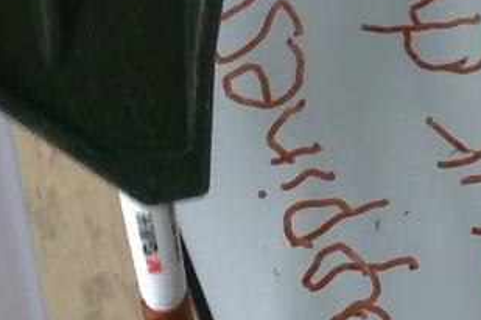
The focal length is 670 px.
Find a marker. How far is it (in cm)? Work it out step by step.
Location: (151, 219)
Edges: (141, 311), (190, 301)
Span in pixels = √((190 - 141)² + (311 - 301)²) = 50 px
Physical span ≈ 1.0 cm
Distance from the camera = focal length × physical span / span in pixels = 670 × 1.0 / 50 = 13.4 cm
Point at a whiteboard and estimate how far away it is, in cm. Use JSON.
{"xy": [435, 247], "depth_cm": 27.6}
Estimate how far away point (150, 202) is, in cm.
11.7
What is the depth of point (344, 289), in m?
0.268
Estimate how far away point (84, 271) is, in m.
0.655
